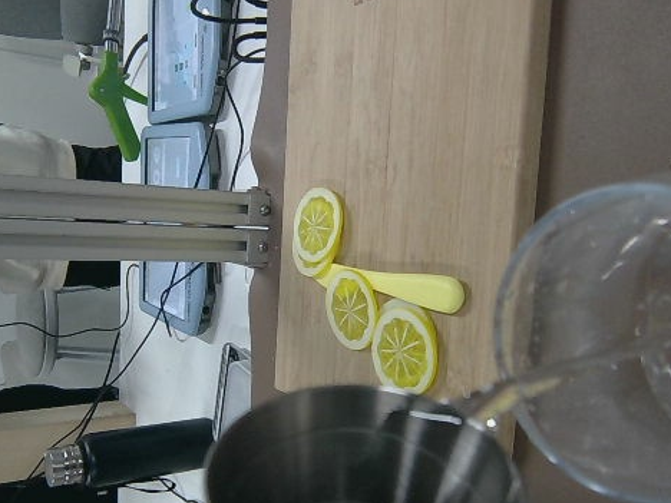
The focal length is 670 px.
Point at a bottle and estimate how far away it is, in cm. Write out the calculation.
Position in the image: (128, 454)
Opposite edges: (125, 429), (133, 480)
Size in pixels = sqrt((133 - 125)^2 + (480 - 429)^2) = 52 px
Actual size ≈ 6.7 cm
Depth = focal length * actual size / size in pixels = 670 * 6.7 / 52 = 86.3 cm
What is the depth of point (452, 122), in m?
0.400
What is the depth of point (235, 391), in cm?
82.9
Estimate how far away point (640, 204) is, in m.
0.134
